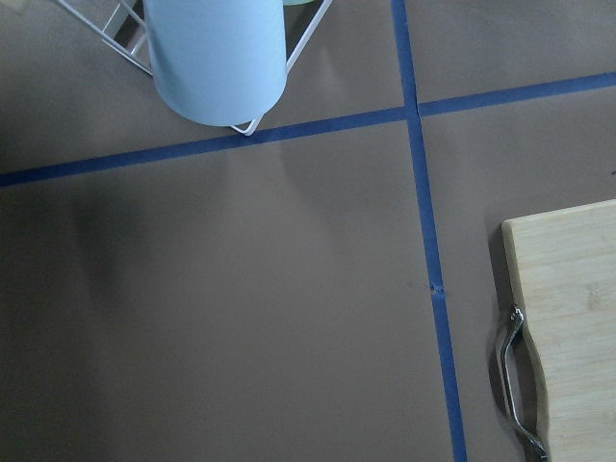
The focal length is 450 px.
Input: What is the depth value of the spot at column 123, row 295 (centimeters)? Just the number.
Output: 35.2
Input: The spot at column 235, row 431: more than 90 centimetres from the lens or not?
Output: No
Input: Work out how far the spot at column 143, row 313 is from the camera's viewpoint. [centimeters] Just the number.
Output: 35.1
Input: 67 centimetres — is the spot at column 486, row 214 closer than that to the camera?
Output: Yes
